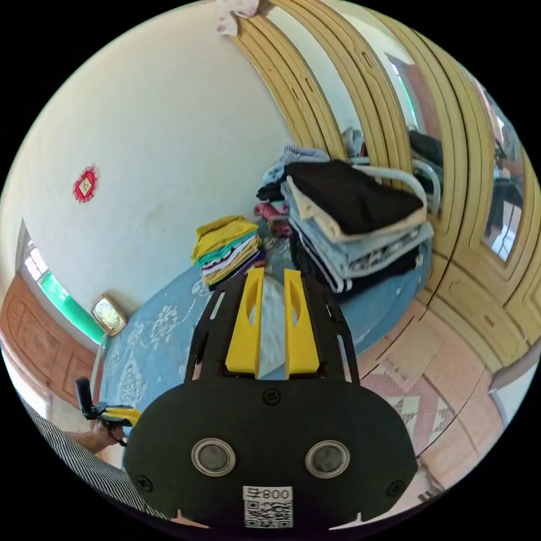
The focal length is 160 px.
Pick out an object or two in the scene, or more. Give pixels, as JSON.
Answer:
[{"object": "patterned rug", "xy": [417, 406]}]

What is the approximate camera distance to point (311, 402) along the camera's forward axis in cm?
4.2
